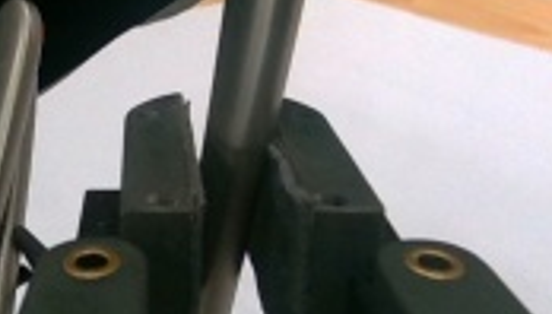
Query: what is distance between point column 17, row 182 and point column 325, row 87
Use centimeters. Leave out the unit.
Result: 27
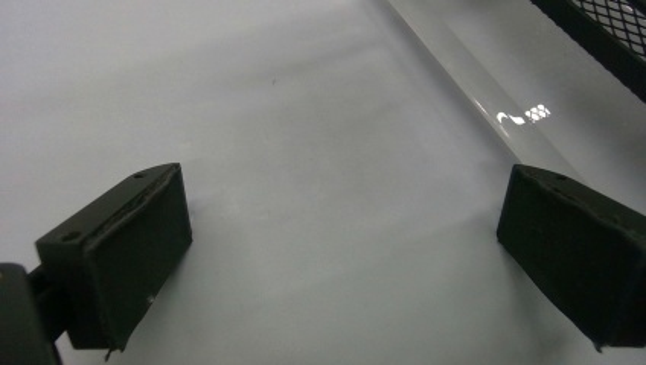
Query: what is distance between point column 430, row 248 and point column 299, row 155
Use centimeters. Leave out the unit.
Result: 6
